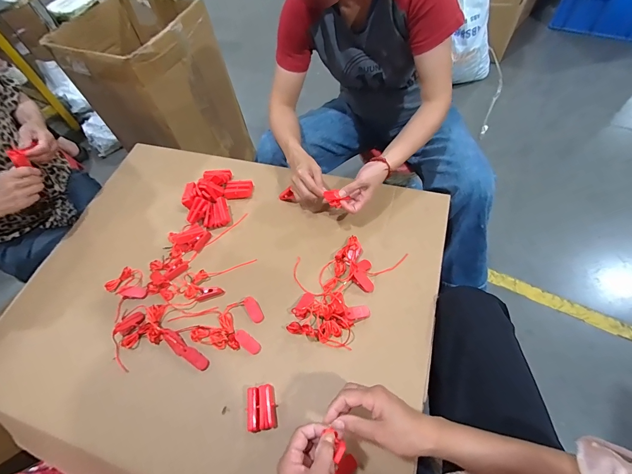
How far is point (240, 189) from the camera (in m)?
0.734
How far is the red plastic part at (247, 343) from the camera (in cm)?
54.7
